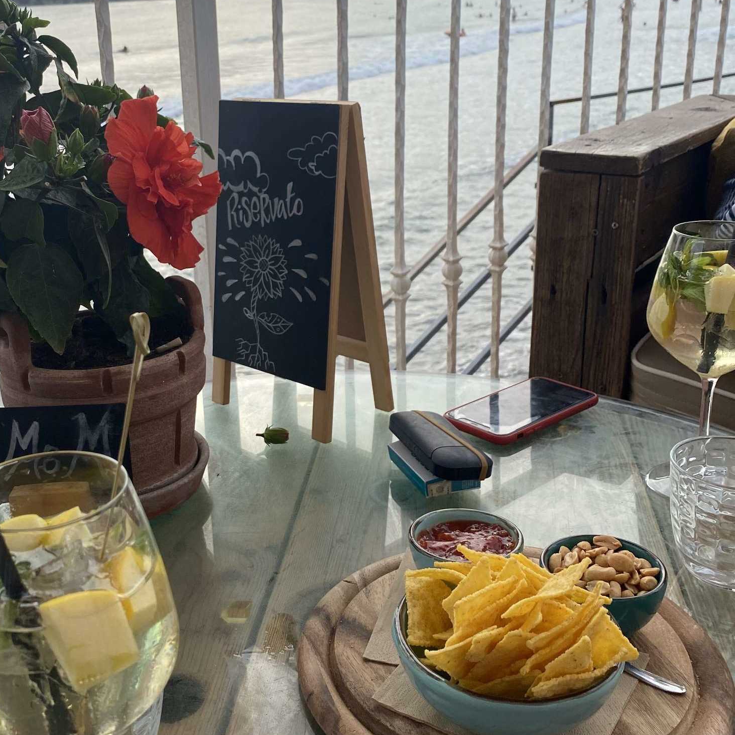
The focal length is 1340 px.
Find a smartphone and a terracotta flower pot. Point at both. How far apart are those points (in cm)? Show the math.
Smartphone: pixel (519, 409), depth ≈ 114.0 cm
Terracotta flower pot: pixel (152, 405), depth ≈ 93.9 cm
Offset across the image ≈ 29.8 cm
Depth offset = 114.0 - 93.9 = 20.1 cm
Distance = √(offset across the image² + depth offset²) = √(29.8² + 20.1²) = 35.9 cm
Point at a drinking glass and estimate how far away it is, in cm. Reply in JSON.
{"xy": [62, 622], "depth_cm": 55.6}
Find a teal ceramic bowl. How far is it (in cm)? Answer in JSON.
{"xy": [495, 708], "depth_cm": 66.8}
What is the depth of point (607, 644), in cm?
67.4
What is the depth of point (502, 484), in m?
1.024
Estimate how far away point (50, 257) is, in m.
0.881
